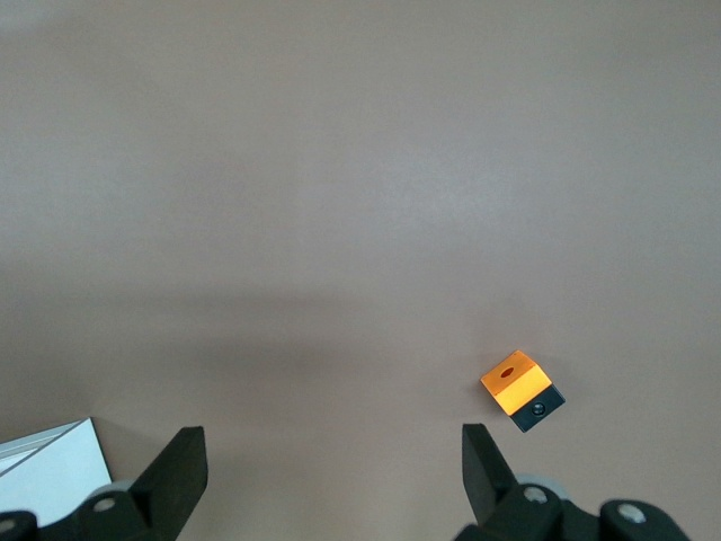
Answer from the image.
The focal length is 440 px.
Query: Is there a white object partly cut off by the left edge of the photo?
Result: Yes, there is.
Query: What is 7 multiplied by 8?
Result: Seven multiplied by eight is 56.
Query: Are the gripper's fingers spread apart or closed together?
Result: Spread apart
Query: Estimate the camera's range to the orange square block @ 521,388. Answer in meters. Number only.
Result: 0.568
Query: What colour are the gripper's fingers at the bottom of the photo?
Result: The gripper's fingers are black.
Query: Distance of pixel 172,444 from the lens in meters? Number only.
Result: 0.146
